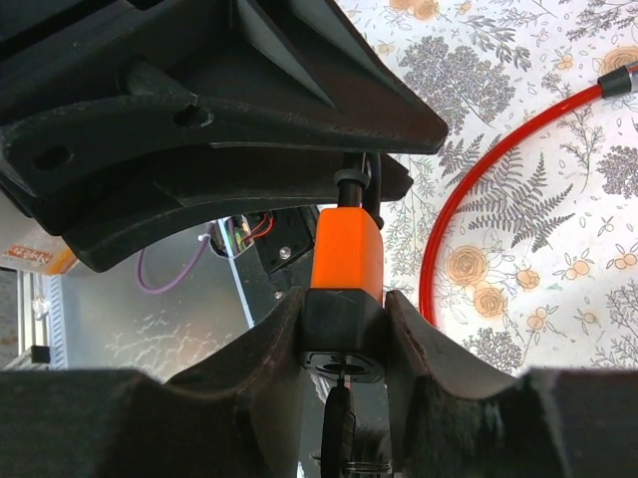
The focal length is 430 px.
the point at (307, 67) distance from lens (cm): 13.0
real distance the point at (99, 321) to the point at (78, 221) (cm): 59.8
the point at (583, 130) depth from viewpoint (cm): 38.3
closer to camera (the point at (78, 221) vs the point at (38, 313)): point at (78, 221)
the point at (496, 139) distance from lens (cm): 42.4
the point at (253, 52) camera depth (cm): 13.4
the point at (99, 321) depth (cm): 66.9
3D distance between the point at (253, 52) and the point at (307, 67) (cm): 1.8
